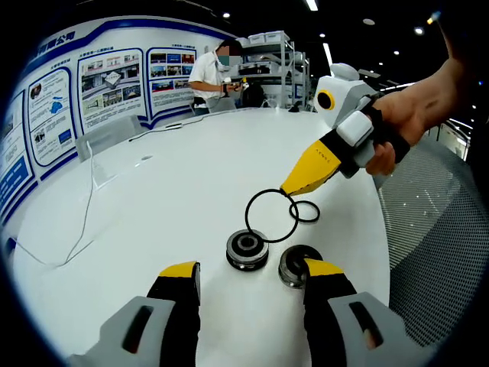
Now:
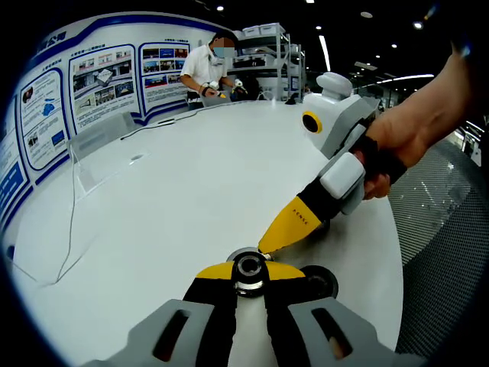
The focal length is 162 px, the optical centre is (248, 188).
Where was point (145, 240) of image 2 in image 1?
[157, 225]
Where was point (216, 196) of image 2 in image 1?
[222, 190]
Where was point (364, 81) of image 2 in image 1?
hidden
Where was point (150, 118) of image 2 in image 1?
[156, 122]
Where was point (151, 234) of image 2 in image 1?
[163, 220]
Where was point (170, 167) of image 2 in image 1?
[179, 166]
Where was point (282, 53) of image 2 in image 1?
[286, 61]
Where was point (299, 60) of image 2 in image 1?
[303, 67]
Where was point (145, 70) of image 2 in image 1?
[152, 75]
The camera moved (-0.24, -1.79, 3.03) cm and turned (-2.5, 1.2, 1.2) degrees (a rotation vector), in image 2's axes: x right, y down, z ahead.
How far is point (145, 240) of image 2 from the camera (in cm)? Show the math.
Match in image 1: (157, 225)
Lens distortion: too large to triangulate
Depth ~ 16.2 cm
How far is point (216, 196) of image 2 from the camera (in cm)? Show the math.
Match in image 1: (222, 190)
Lens distortion: small
Corrected for the turn = (222, 190) rotated by (2.5, -1.2, -1.2) degrees = (218, 184)
Parallax in y = 184 - 196 = -12 px
Pixels from centre = 184 - 188 = -4 px
Depth = (focal length * move down - pixels from centre * move ahead) / parallax = (162 * (-1.79) - (-4) * 3.03) / (-12) = (-289.98 - (-12.12)) / (-12) = -277.86 / (-12) = 23.2 cm
